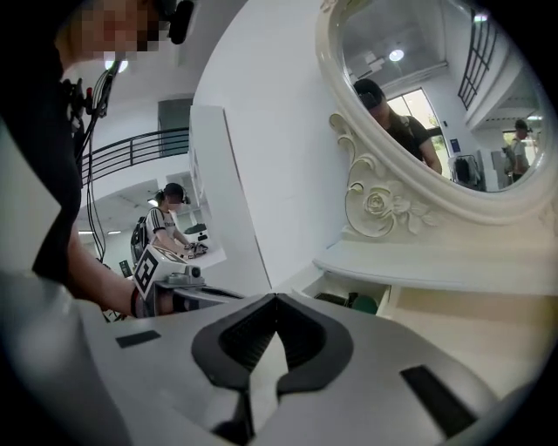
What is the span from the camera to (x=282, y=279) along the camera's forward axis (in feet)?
2.669

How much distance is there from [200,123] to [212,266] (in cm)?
97.2

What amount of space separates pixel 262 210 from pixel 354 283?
1.984ft

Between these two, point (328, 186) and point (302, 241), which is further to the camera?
point (302, 241)

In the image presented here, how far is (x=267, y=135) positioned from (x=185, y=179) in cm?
283.1

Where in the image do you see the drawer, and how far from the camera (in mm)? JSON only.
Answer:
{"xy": [382, 301], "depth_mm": 148}

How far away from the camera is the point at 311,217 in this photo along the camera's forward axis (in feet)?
1.544

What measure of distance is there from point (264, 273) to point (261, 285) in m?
0.091

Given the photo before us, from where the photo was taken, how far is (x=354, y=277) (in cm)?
20.2

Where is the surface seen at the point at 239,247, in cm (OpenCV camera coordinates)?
(-26.7, 14.1, 86.3)

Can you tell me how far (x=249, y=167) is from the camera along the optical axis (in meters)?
0.720

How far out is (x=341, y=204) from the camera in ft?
1.189

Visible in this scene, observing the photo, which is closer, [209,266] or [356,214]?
[356,214]

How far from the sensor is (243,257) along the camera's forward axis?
878 mm

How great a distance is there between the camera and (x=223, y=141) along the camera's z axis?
787mm

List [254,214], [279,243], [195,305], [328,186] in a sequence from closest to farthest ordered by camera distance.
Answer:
1. [195,305]
2. [328,186]
3. [279,243]
4. [254,214]

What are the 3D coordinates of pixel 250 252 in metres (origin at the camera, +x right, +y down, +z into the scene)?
(-0.198, 0.178, 0.905)

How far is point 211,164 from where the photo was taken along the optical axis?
0.753 metres
